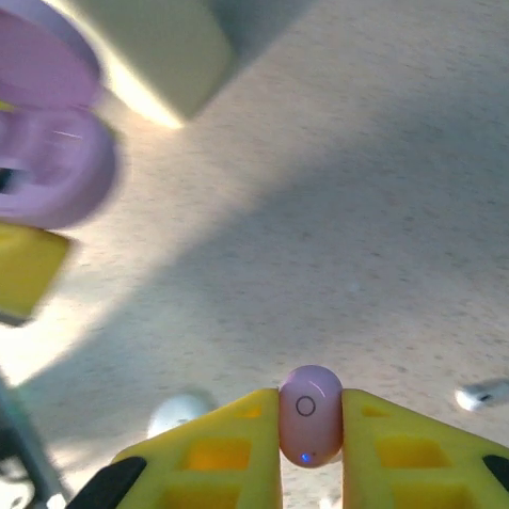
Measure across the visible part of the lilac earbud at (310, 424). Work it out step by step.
True size ≈ 2.1 cm
Opposite edges: (310, 365), (310, 467)
Apparent size = 467 − 365 = 102 px
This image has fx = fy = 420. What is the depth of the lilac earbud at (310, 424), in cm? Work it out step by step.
Depth = focal length × true size / apparent size = 420 × 2.1 / 102 = 8.6 cm
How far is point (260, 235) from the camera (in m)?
0.378
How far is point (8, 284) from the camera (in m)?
0.132
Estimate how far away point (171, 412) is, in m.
0.323
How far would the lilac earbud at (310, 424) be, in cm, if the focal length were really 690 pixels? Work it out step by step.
Depth = focal length × true size / apparent size = 690 × 2.1 / 102 = 14.2 cm
